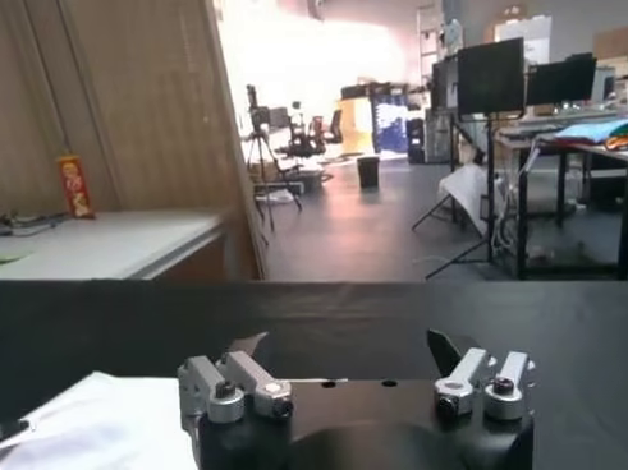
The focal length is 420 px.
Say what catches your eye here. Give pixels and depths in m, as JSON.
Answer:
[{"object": "shirt", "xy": [97, 423], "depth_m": 0.415}]

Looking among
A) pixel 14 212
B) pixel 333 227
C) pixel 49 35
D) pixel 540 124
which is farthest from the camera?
pixel 333 227

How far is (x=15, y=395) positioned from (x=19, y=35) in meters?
1.621

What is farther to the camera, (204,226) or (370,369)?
(204,226)

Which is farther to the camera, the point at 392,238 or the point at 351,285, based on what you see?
the point at 392,238

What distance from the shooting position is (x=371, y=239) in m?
3.353

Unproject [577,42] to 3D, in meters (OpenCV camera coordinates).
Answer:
(3.762, -2.743, 5.844)

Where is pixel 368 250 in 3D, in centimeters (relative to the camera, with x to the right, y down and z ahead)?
(41.0, 11.9, 310.4)

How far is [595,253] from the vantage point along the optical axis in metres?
2.482

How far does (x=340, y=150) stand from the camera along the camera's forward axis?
6.501 metres

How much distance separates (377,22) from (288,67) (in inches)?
60.85

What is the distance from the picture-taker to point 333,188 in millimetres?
5445

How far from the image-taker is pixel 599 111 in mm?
2961

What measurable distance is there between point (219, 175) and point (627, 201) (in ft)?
6.194

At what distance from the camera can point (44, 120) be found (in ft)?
5.403

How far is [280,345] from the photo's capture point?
1.667ft

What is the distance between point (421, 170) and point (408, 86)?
1.526m

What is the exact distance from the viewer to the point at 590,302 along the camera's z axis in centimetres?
49.8
